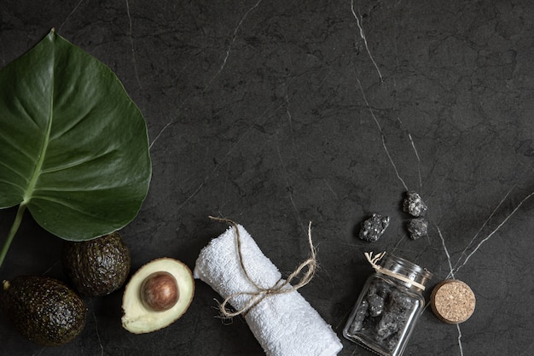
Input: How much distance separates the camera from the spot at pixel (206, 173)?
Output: 126 cm
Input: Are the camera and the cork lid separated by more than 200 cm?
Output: no
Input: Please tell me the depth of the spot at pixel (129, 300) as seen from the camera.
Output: 120 cm
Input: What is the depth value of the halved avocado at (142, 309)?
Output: 120 cm
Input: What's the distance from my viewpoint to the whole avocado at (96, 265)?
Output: 118 cm
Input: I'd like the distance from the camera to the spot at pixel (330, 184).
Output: 126 cm
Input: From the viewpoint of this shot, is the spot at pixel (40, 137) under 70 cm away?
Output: no
